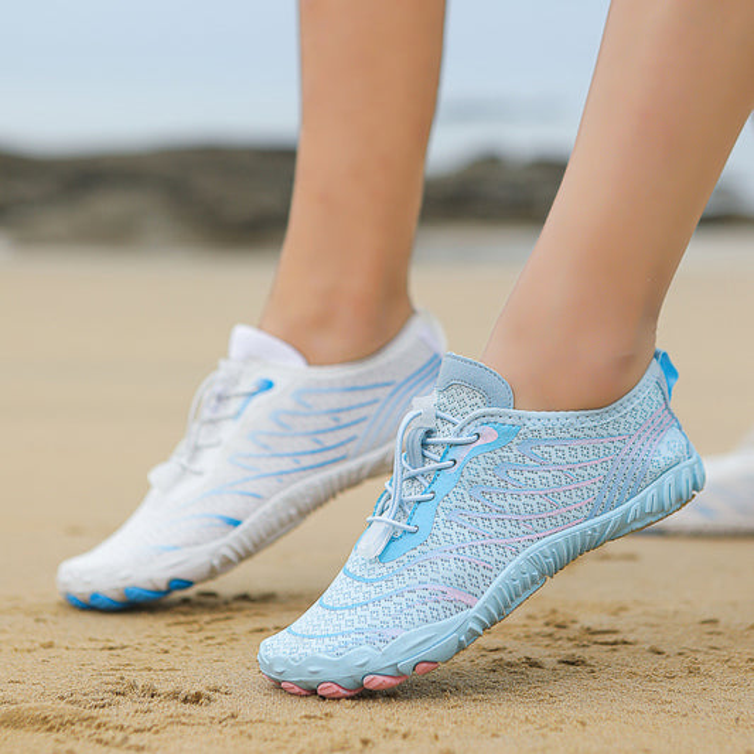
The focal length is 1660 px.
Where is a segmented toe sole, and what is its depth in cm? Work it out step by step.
Position in the image: (344, 692)
Endpoints: (268, 679), (439, 664)
Size in pixels = √((439 − 268)² + (679 − 664)²) = 172 px
True size ≈ 8.2 cm
Depth = focal length × true size ÷ size in pixels = 1660 × 8.2 ÷ 172 = 79.1 cm
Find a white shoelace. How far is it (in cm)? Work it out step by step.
Position in the image: (412, 470)
Endpoints: (372, 556), (440, 412)
Size in pixels = √((440 − 372)² + (556 − 412)²) = 159 px
True size ≈ 8.0 cm
Depth = focal length × true size ÷ size in pixels = 1660 × 8.0 ÷ 159 = 83.5 cm
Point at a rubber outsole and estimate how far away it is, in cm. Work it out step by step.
Position in the image: (495, 594)
Endpoints: (292, 692), (703, 480)
Size in pixels = √((703 − 292)² + (692 − 480)²) = 462 px
True size ≈ 22.6 cm
Depth = focal length × true size ÷ size in pixels = 1660 × 22.6 ÷ 462 = 81.2 cm
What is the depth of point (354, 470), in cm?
103.5
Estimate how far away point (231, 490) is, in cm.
101.0
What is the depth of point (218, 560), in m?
1.001
